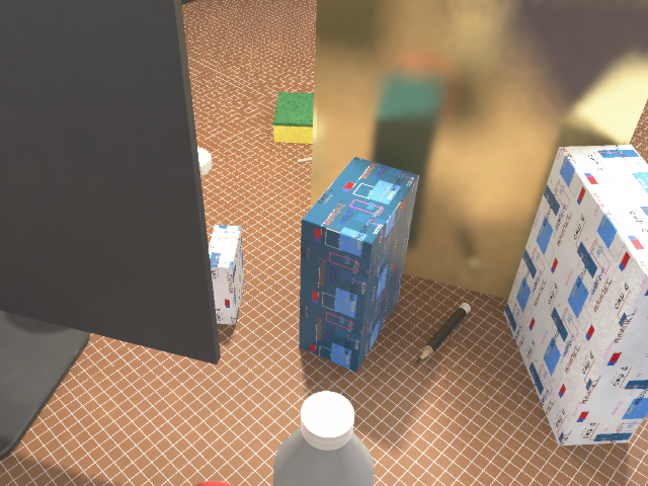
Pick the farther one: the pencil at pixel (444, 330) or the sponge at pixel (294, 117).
the sponge

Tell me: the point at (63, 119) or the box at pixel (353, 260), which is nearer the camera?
the point at (63, 119)

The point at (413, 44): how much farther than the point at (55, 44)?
0.227m

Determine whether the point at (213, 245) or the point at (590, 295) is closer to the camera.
the point at (590, 295)

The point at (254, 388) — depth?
0.601m

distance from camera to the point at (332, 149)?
0.651m

